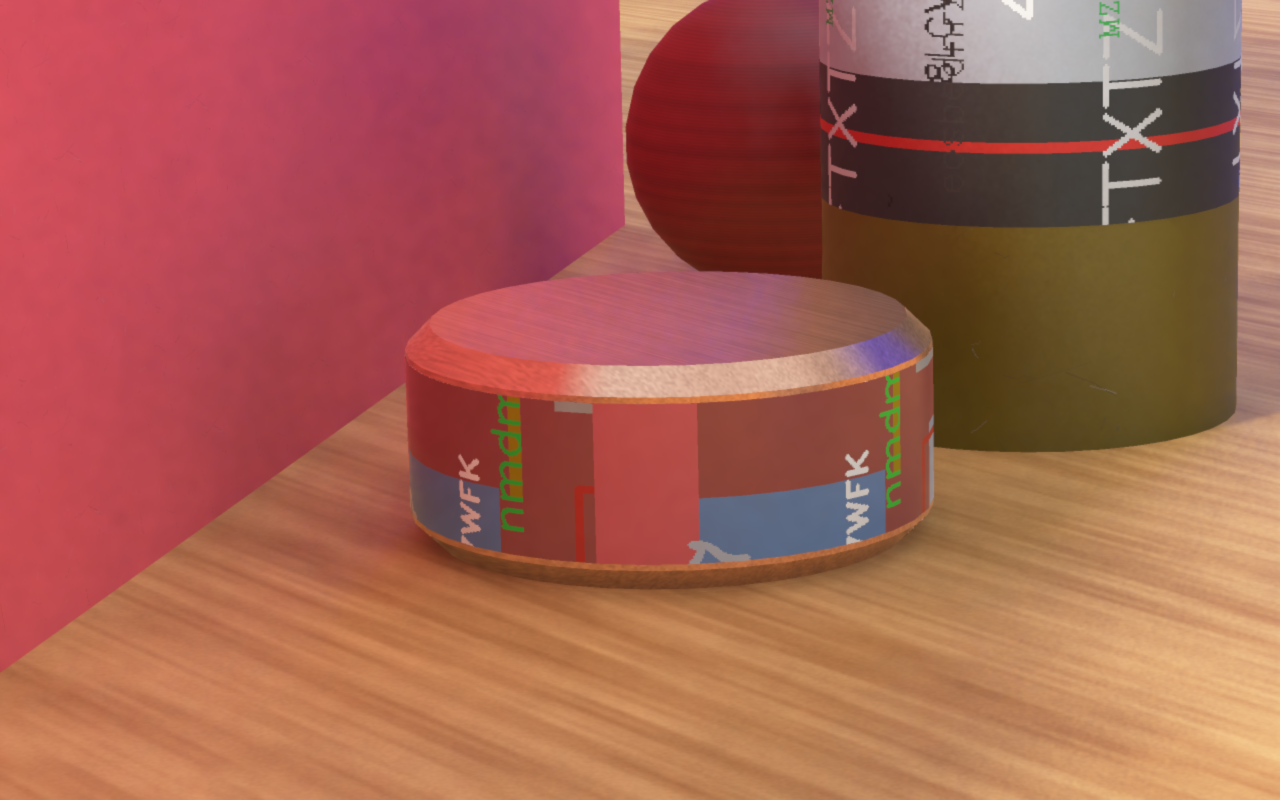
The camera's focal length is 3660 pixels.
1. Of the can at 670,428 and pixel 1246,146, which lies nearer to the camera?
the can at 670,428
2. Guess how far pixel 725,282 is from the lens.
61.6 cm
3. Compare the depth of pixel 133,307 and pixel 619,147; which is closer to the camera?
pixel 133,307
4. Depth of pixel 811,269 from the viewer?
76.6 cm
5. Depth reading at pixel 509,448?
55.9 cm
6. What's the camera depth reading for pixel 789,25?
75.7 cm
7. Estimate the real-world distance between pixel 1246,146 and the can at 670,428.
45.7 cm
